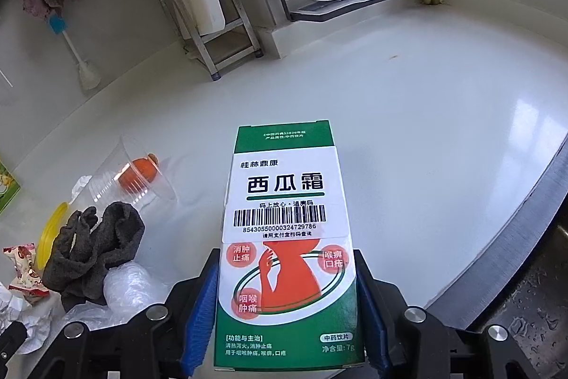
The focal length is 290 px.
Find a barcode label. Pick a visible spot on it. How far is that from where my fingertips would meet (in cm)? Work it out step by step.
Where the fingertips would meet: at (288, 271), depth ≈ 12.9 cm
Barcode label: at (277, 215), depth ≈ 11.7 cm
Ahead = object depth − fingertip depth = 11.7 − 12.9 = -1.2 cm
Right of the fingertips ≈ -0.4 cm
Down from the fingertips ≈ -2.7 cm
Straight-line distance = √(ahead² + right² + down²) = √((-1.2)² + (-0.4)² + (-2.7)²) = 3.0 cm
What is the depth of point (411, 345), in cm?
6.6
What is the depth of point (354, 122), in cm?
22.7
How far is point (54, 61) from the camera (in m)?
0.39
